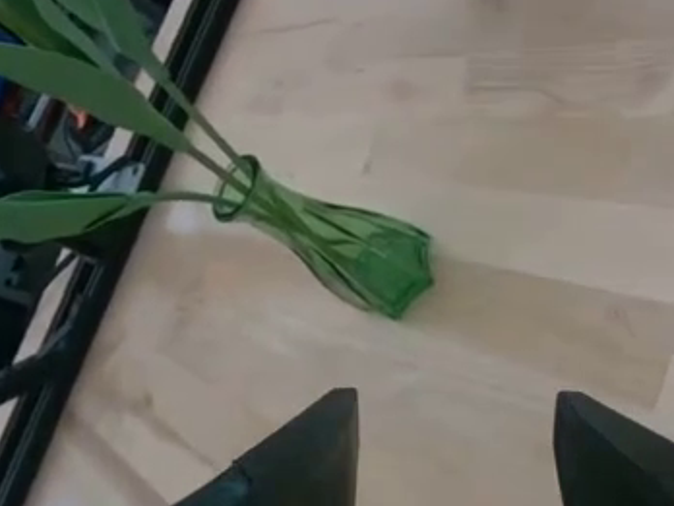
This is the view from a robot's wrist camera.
If a grayscale depth render shows close things white and distant things black, which would be blacker, the long leaf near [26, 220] or the green vase? Answer in JSON. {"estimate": "the green vase"}
Which sits closer to the frame's right border: the green vase or the long leaf? Answer in JSON. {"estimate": "the green vase"}
If the long leaf tows the green vase behind it, which way is the pair heading in the image, right or left? Answer in JSON. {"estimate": "left"}
